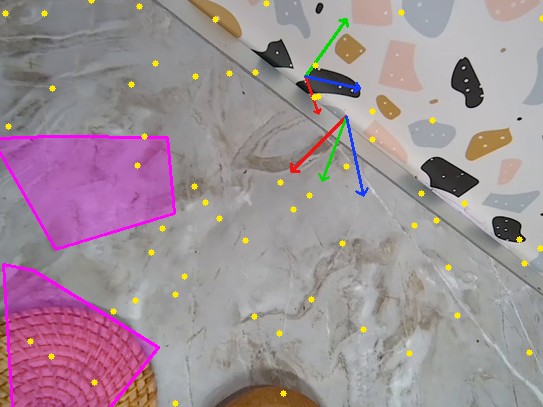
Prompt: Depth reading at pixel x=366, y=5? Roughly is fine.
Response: About 280 millimeters.

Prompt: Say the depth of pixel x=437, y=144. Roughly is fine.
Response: About 353 millimeters.

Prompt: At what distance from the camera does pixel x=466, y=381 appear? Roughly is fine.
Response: About 310 millimeters.

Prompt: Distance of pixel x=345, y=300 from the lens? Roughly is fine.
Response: About 278 millimeters.

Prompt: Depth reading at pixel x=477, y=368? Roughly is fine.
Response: About 321 millimeters.

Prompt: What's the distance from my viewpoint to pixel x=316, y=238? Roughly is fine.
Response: About 283 millimeters.

